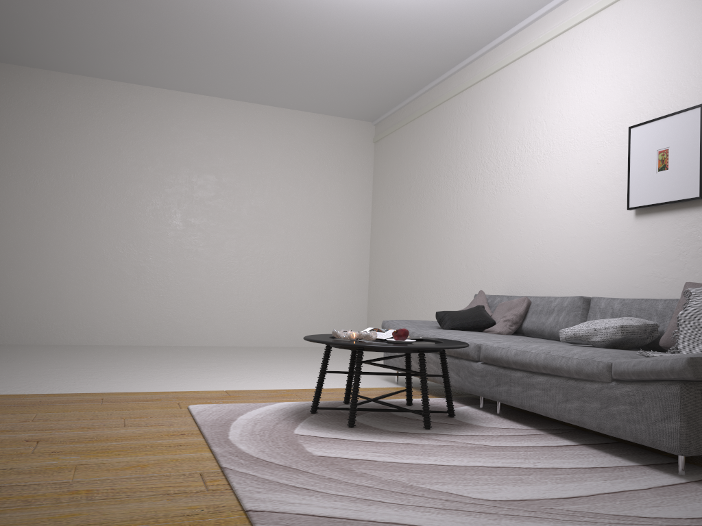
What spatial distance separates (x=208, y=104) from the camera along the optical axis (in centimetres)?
784

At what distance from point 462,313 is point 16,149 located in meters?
5.56

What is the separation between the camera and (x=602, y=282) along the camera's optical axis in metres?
4.39

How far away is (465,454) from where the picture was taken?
264cm

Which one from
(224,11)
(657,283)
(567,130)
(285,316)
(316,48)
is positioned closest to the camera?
(657,283)

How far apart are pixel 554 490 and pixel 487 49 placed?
4.79m

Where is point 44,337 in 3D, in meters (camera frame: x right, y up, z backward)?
(-3.83, -0.85, -7.02)

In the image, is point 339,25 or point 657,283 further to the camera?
point 339,25

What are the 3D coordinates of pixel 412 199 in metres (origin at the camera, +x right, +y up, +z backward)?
(0.45, 0.78, -7.43)

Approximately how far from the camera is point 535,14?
525 cm

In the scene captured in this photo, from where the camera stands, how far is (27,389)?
13.0ft

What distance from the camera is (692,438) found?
2.39 meters

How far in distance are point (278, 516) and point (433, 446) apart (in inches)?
43.8

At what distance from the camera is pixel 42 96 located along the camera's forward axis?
7.11 metres

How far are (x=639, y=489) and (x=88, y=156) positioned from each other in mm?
7023

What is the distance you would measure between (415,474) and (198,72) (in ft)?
19.8

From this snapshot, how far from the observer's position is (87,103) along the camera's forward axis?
7.29 m

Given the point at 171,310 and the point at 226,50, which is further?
the point at 171,310

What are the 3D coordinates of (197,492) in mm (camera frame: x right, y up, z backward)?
(-594, -764, -2025)

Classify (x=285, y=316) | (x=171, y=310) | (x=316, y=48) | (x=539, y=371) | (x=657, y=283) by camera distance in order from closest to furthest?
(x=539, y=371)
(x=657, y=283)
(x=316, y=48)
(x=171, y=310)
(x=285, y=316)

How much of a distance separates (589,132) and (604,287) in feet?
3.92

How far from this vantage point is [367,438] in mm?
2863

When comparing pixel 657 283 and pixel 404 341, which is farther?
pixel 657 283
